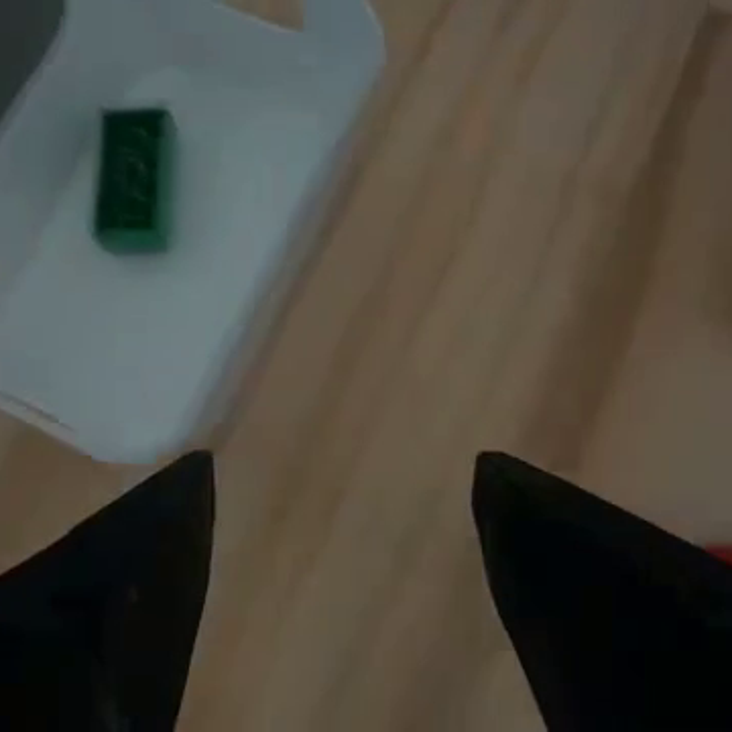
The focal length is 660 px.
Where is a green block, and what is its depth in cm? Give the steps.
Position in the image: (135, 171)
Edge pixels: (130, 254), (139, 109)
Span in pixels = sqrt((139 - 130)**2 + (254 - 109)**2) = 145 px
Real span ~ 6.8 cm
Distance from the camera = focal length * real span / span in pixels = 660 * 6.8 / 145 = 31.0 cm
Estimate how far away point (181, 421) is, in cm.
28.8
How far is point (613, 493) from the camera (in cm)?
27.6
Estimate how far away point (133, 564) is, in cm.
6.8
